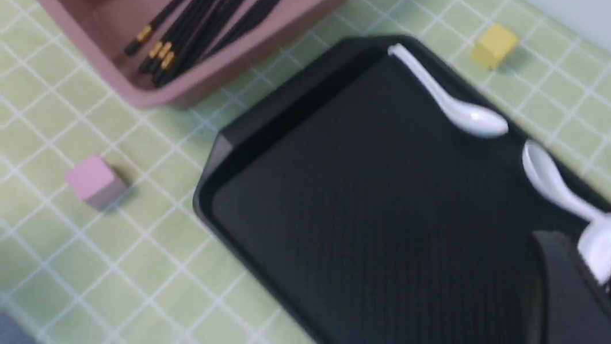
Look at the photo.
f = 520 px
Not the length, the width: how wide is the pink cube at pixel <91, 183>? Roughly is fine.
5 centimeters
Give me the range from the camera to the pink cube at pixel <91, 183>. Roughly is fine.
48 centimeters
